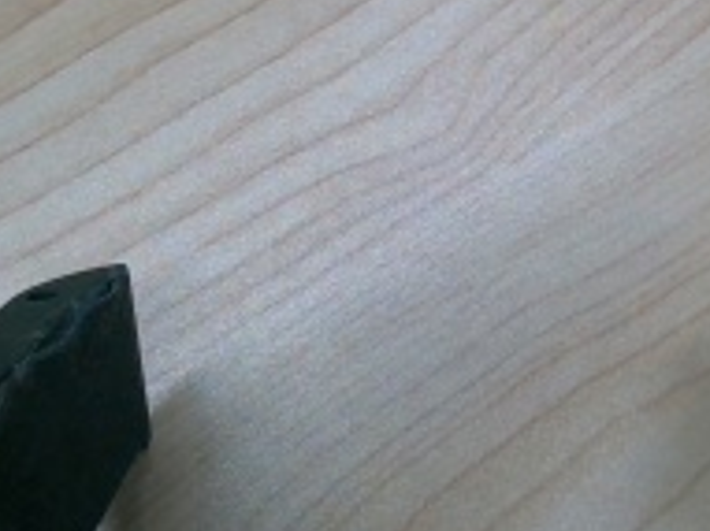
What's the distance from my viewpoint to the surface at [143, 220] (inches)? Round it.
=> 5 inches
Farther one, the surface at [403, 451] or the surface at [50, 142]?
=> the surface at [50, 142]
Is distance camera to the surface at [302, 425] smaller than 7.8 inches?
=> yes
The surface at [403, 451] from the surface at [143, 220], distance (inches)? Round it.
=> 2 inches
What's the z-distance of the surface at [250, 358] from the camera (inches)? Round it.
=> 4 inches
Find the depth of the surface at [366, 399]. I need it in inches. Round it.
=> 4 inches
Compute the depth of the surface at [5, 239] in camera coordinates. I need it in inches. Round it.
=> 5 inches
